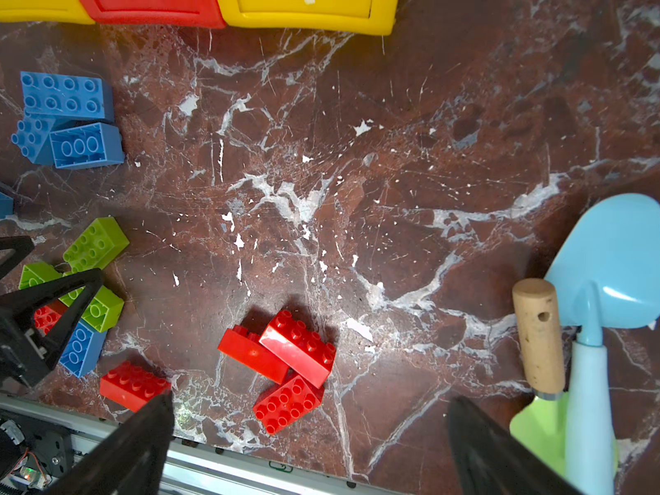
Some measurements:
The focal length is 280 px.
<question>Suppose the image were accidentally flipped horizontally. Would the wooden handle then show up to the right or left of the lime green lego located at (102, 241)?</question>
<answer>left</answer>
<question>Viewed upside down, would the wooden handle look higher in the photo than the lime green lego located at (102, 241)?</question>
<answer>yes</answer>
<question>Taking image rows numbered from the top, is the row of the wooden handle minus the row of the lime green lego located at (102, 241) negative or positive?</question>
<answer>positive</answer>
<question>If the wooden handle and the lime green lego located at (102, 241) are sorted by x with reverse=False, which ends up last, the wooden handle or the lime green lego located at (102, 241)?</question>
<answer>the wooden handle</answer>
